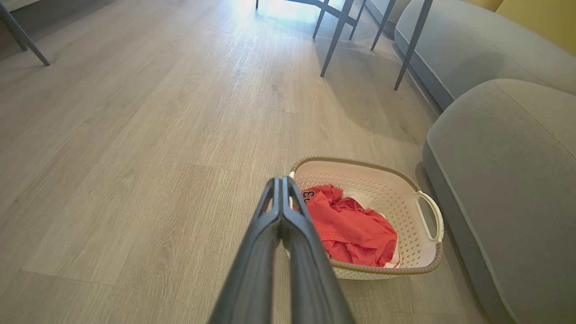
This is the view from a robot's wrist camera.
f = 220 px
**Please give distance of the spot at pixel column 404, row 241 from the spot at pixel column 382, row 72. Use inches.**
40.8 in

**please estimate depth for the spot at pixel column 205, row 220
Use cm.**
51.2 cm

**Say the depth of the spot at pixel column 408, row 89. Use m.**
1.148 m

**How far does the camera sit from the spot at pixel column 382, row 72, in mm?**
1228 mm

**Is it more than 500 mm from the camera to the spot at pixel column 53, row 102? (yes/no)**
yes

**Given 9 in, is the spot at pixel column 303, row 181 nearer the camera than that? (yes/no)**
no

